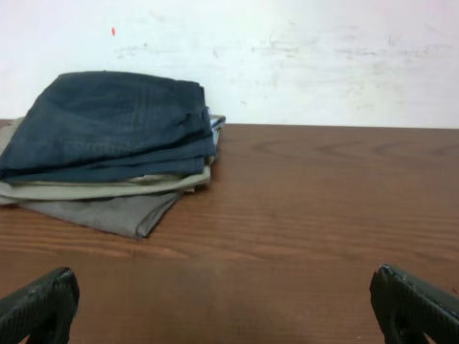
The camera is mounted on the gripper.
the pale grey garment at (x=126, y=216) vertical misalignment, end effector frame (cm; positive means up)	-12.0
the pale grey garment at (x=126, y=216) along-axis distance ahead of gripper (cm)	21.2
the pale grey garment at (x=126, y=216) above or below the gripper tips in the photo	above
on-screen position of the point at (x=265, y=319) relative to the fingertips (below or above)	below
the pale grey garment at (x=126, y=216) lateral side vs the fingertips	left
